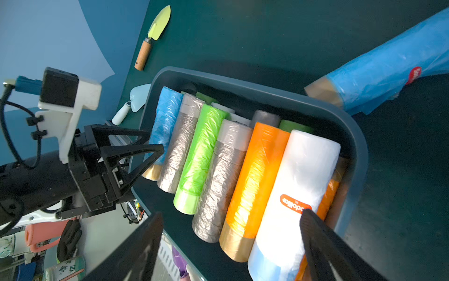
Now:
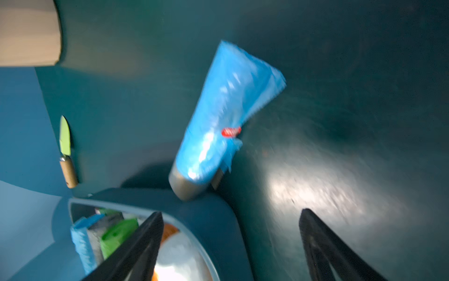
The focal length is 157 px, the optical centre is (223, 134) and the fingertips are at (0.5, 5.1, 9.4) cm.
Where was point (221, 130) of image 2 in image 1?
[413, 67]
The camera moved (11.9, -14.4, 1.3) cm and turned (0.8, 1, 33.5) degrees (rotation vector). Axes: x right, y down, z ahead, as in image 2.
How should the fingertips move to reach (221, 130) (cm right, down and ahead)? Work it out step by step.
Same point in image 1: (413, 67)
Lens distortion: small
Corrected for the turn = (413, 67) rotated by (-0.8, -1, -33.5) degrees = (339, -20)
Shift in y = -20 - 130 = -150 px
Pixels from centre = -20 - 134 = -154 px
Depth = (focal length * move down - pixels from centre * move ahead) / shift = (157 * (-14.4) - (-154) * 1.3) / (-150) = (-2260.8 - (-200.2)) / (-150) = -2060.6 / (-150) = 13.7 cm
Right of the camera = (x - centre x) * depth / focal length = (221 - 223) * 13.7 / 157 = -0.2 cm
Down from the camera = (y - centre y) * depth / focal length = (130 - 134) * 13.7 / 157 = -0.3 cm
Offset = (right, down, depth) - fingertips = (-0.2, -0.3, 13.7) - (0.5, 5.1, 9.4) = (-0.7, -5.4, 4.3) cm
Would the fingertips close on that exact spot? no
